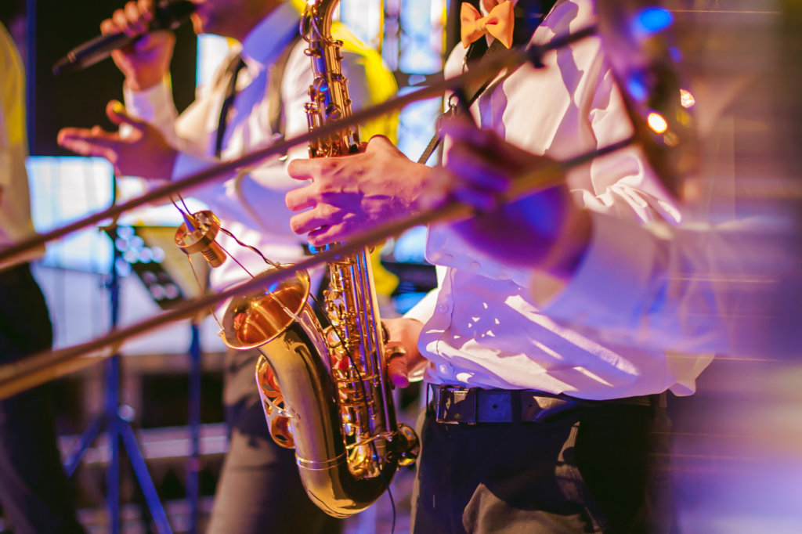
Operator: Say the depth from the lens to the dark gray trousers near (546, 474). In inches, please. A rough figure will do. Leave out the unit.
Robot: 44
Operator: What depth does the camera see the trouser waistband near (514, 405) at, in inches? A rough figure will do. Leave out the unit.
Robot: 46
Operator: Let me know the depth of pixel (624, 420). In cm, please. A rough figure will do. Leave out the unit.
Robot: 113
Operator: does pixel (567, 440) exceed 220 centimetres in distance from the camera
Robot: No
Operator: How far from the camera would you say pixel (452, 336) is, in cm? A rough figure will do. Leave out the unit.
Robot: 123
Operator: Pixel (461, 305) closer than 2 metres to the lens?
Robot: Yes
